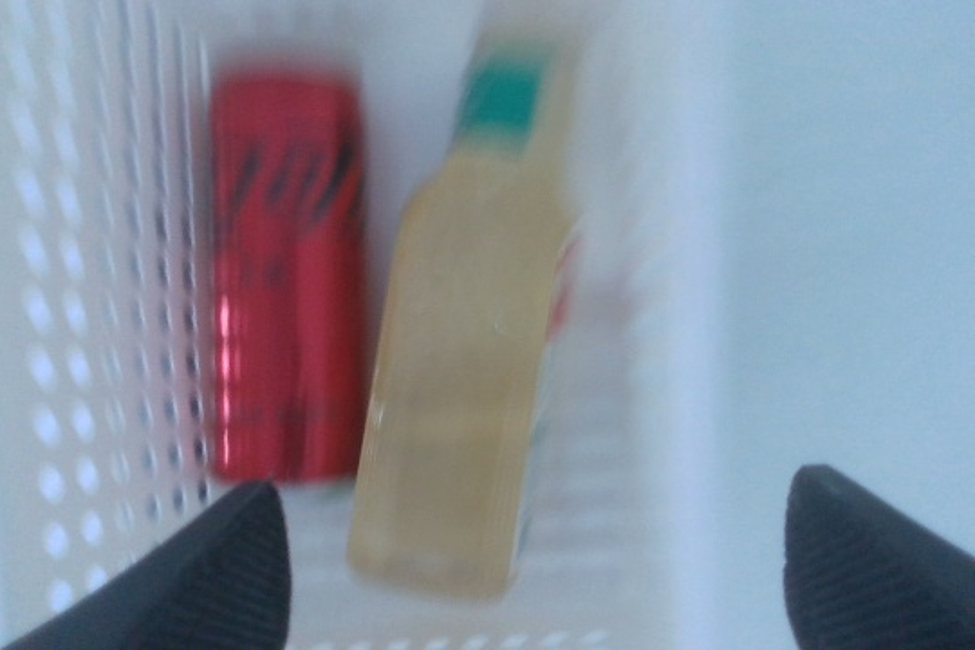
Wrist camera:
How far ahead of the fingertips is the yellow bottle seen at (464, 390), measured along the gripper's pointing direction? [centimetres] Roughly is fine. 11
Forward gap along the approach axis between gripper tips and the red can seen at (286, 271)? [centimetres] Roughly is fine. 14
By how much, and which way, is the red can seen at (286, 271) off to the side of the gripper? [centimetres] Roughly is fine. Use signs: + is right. -7
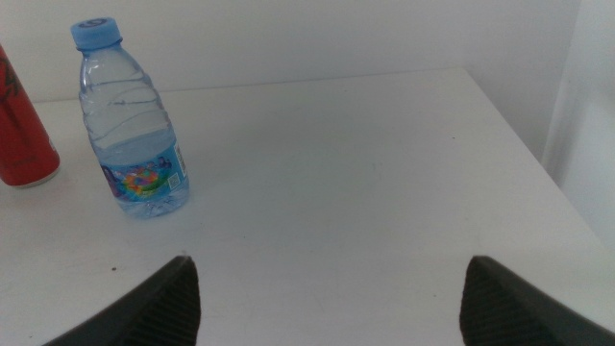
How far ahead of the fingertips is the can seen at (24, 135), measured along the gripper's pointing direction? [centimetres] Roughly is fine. 30
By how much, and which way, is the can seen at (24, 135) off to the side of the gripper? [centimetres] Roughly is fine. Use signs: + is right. -28
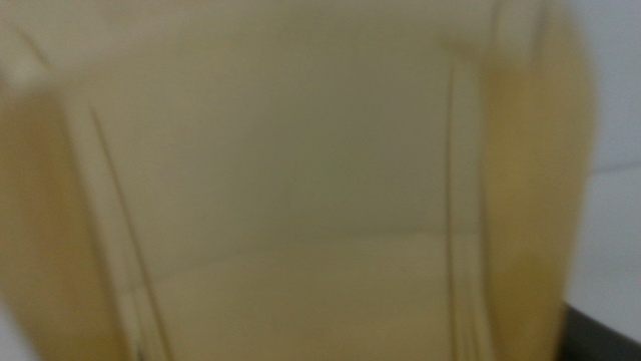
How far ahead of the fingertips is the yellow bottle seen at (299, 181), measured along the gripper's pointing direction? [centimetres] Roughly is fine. 13
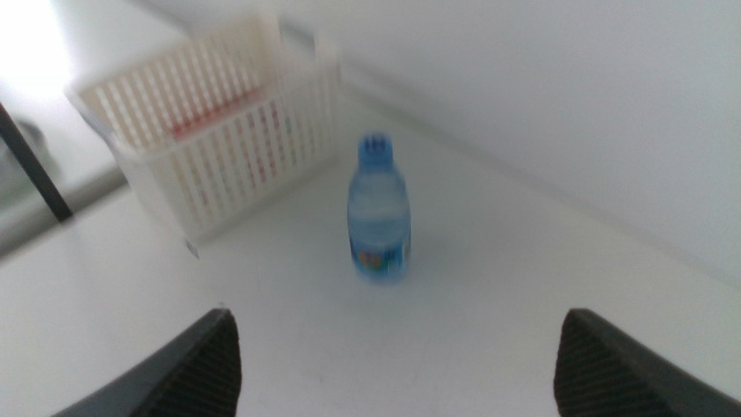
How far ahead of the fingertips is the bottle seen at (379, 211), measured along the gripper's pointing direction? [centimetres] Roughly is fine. 36
